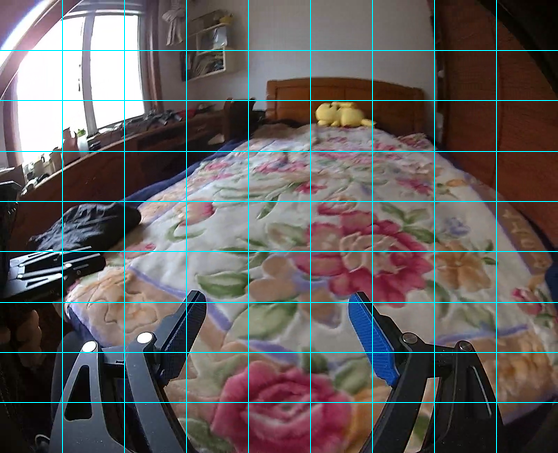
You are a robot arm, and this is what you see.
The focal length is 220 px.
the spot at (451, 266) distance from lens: 0.32 m
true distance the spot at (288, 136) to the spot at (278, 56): 0.85 m
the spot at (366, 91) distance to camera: 1.41 m
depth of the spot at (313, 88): 1.49 m
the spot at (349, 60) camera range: 1.30 m
